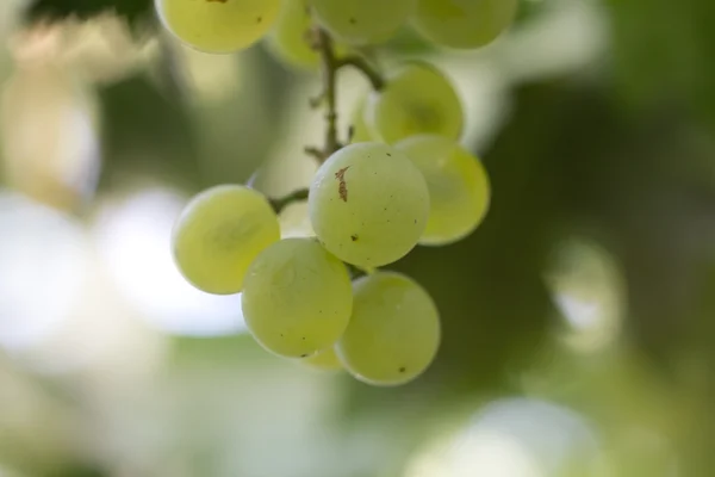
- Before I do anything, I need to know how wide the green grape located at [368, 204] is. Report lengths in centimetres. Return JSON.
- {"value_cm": 1.6}
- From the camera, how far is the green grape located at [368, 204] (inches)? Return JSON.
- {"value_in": 5.5}
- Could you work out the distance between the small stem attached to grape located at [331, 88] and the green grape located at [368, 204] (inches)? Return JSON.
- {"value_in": 1.1}
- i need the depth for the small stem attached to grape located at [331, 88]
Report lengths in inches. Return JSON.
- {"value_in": 6.3}
